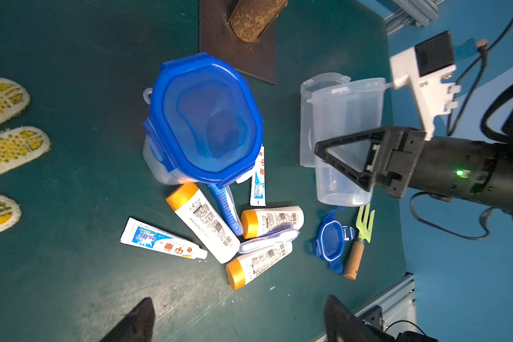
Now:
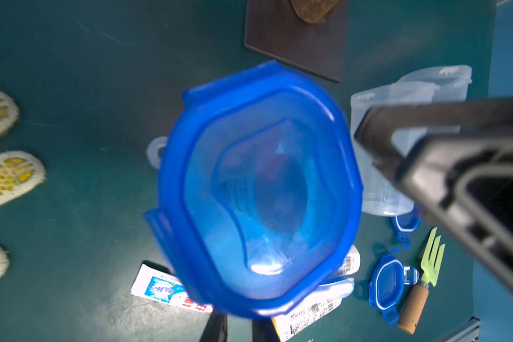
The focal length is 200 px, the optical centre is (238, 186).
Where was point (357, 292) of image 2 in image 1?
[308, 248]
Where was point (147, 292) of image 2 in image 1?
[134, 240]
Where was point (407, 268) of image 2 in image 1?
[345, 227]
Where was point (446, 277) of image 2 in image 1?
[378, 238]
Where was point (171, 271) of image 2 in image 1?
[152, 223]
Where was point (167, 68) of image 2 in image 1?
[143, 71]
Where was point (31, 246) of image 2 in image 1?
[38, 201]
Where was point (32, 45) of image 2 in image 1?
[40, 52]
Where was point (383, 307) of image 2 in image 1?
[330, 259]
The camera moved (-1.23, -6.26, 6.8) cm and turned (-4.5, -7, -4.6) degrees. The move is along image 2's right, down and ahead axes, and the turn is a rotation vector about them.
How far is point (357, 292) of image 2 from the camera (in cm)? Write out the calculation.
In image 1: (308, 248)
Lens distortion: small, but non-square pixels can throw off triangulation
Depth by eye ≈ 31.7 cm
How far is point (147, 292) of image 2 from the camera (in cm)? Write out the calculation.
In image 1: (134, 240)
Lens distortion: small, but non-square pixels can throw off triangulation
Depth by eye ≈ 19.2 cm
